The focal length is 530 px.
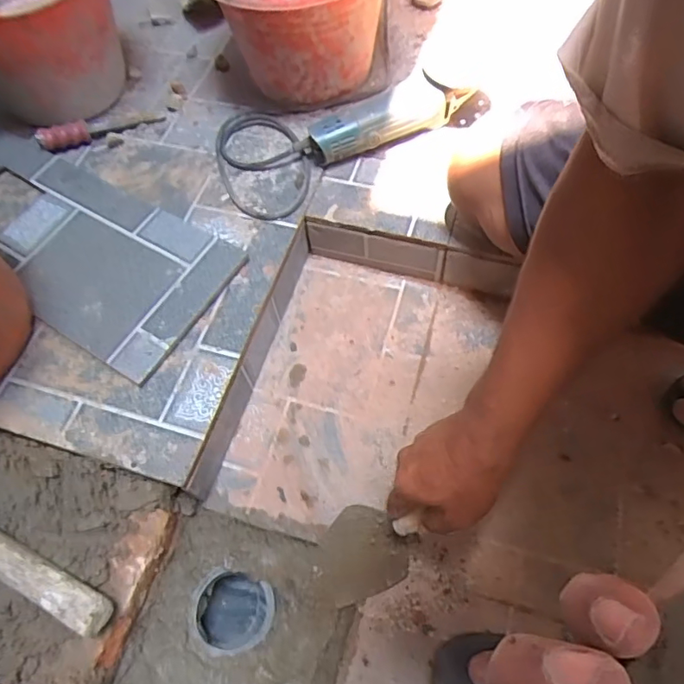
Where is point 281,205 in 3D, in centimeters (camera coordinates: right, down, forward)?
(-8.2, -18.4, 71.0)

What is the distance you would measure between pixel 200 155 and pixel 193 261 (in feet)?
0.64

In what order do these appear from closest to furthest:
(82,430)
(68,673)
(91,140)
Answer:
(68,673) < (82,430) < (91,140)

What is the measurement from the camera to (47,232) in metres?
0.71

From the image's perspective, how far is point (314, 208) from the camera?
70.5 cm

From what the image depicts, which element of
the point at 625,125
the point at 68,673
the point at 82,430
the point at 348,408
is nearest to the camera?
the point at 625,125

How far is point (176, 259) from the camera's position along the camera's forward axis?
670 millimetres

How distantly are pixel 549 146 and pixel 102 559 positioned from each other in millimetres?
615

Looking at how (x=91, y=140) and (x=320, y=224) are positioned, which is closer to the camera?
(x=320, y=224)

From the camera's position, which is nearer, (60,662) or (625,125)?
(625,125)

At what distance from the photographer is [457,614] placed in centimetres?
54.8

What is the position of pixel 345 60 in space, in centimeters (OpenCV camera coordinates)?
(0.5, -39.3, 73.8)

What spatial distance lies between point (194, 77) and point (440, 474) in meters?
0.76

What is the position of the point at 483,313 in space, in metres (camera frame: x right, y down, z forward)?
(0.189, -0.039, 0.707)

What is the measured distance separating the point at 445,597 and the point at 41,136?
2.680 ft

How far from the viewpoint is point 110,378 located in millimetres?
612

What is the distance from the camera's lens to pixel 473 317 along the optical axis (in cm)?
70.9

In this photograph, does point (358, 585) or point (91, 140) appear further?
point (91, 140)

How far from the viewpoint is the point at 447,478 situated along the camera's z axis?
1.393ft

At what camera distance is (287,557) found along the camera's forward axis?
1.939 ft

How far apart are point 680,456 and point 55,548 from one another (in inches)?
27.48

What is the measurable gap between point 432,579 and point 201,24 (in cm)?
95.9

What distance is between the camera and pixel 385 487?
61.4cm
